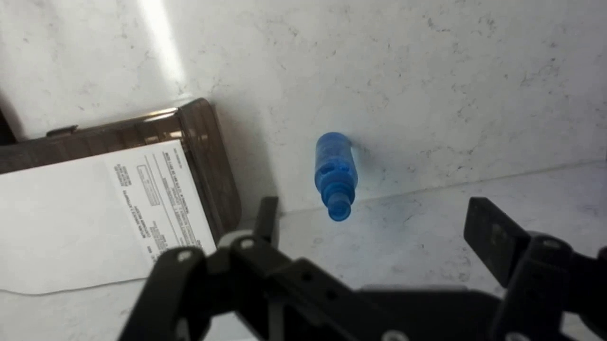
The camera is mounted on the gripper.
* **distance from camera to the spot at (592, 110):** 31 cm
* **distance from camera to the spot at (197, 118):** 28 cm
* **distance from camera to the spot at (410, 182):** 34 cm
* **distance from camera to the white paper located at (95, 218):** 28 cm
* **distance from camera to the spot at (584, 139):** 32 cm
